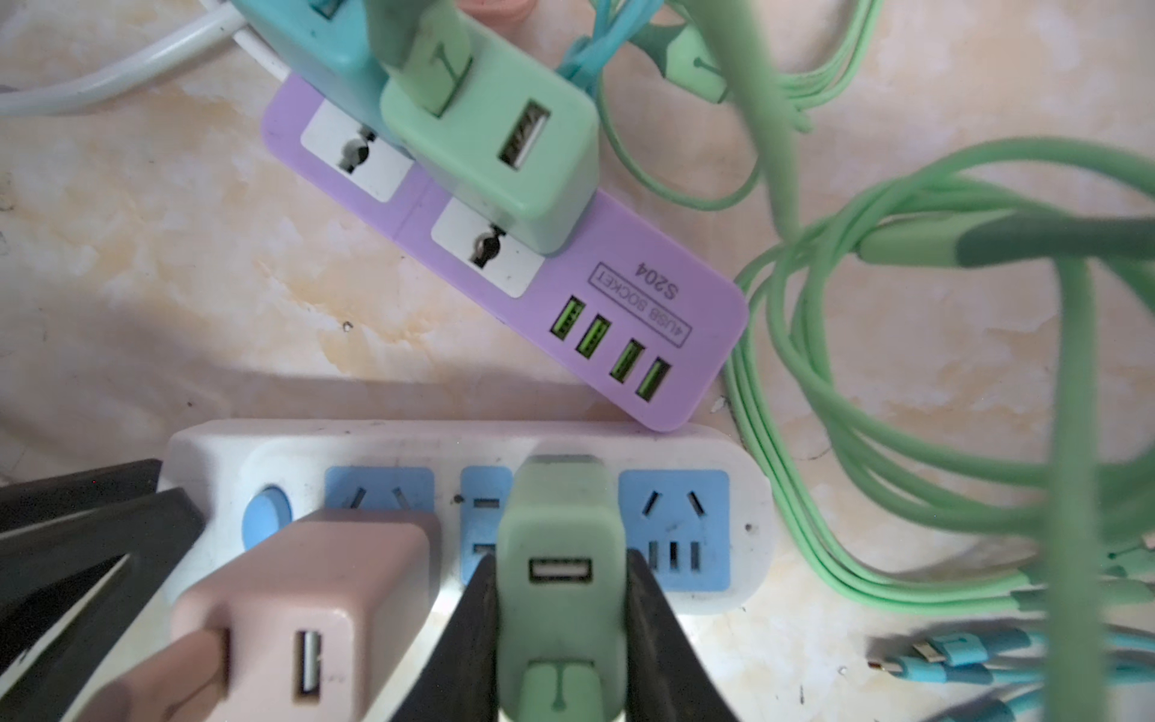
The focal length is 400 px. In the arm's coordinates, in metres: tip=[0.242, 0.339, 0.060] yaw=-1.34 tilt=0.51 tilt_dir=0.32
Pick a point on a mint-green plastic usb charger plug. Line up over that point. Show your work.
Mint-green plastic usb charger plug: pixel (559, 532)
Going straight down, the gripper lands at: (556, 574)
Offset right in the picture ~ 0.002 m
Offset up in the picture ~ 0.016 m
Picture right, in the arm's axes = (cos(yaw), sin(yaw)) = (cos(-1.34), sin(-1.34)) = (0.229, -0.973)
Picture up, in the arm's axes = (-sin(yaw), cos(yaw)) = (0.973, 0.229)
Move = offset right * picture right + offset up * picture up = 0.002 * (0.229, -0.973) + 0.016 * (0.973, 0.229) = (0.016, 0.002) m
Goal = tip + move = (0.242, 0.339) + (0.016, 0.002) = (0.258, 0.341) m
Length of the move = sqrt(0.016**2 + 0.002**2) = 0.016 m
Lined up already (within 0.02 m)? 0.016 < 0.02, so yes
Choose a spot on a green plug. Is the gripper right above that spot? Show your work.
Green plug: pixel (418, 38)
Going straight down, the gripper lands at: (556, 574)
Offset right in the picture ~ -0.018 m
Offset up in the picture ~ 0.093 m
Picture right, in the arm's axes = (cos(yaw), sin(yaw)) = (cos(-1.34), sin(-1.34)) = (0.229, -0.973)
Picture up, in the arm's axes = (-sin(yaw), cos(yaw)) = (0.973, 0.229)
Move = offset right * picture right + offset up * picture up = -0.018 * (0.229, -0.973) + 0.093 * (0.973, 0.229) = (0.086, 0.039) m
Goal = tip + move = (0.242, 0.339) + (0.086, 0.039) = (0.328, 0.378) m
Length of the move = sqrt(0.086**2 + 0.039**2) = 0.094 m
Lined up (within 0.02 m)? 0.094 >= 0.02, so no
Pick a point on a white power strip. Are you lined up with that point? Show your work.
White power strip: pixel (226, 459)
Going straight down, the gripper lands at: (556, 574)
Offset right in the picture ~ -0.102 m
Offset up in the picture ~ 0.019 m
Picture right, in the arm's axes = (cos(yaw), sin(yaw)) = (cos(-1.34), sin(-1.34)) = (0.229, -0.973)
Picture up, in the arm's axes = (-sin(yaw), cos(yaw)) = (0.973, 0.229)
Move = offset right * picture right + offset up * picture up = -0.102 * (0.229, -0.973) + 0.019 * (0.973, 0.229) = (-0.005, 0.104) m
Goal = tip + move = (0.242, 0.339) + (-0.005, 0.104) = (0.237, 0.443) m
Length of the move = sqrt((-0.005)**2 + 0.104**2) = 0.104 m
Lined up (within 0.02 m)? 0.104 >= 0.02, so no
